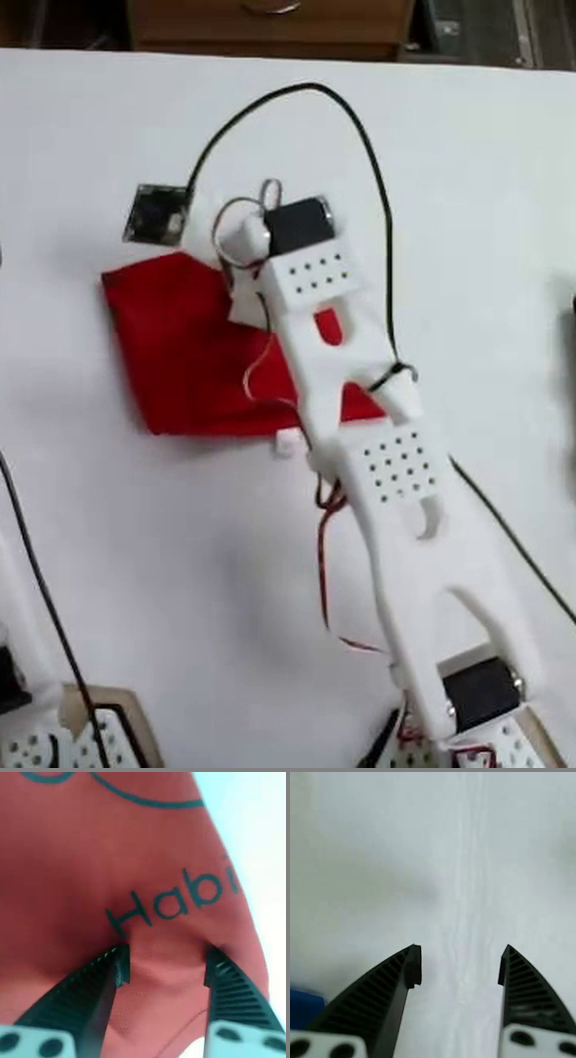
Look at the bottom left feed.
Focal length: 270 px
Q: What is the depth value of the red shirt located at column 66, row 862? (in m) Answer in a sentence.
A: The red shirt located at column 66, row 862 lies at roughly 0.118 m from the camera.
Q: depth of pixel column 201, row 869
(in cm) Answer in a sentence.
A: Pixel column 201, row 869 lies at roughly 12.8 cm from the camera.
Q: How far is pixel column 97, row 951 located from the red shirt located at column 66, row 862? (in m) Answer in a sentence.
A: The Euclidean distance from pixel column 97, row 951 to the red shirt located at column 66, row 862 measures 0.045 m.
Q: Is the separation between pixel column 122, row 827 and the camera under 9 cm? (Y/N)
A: N
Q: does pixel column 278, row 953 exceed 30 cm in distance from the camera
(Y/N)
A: N
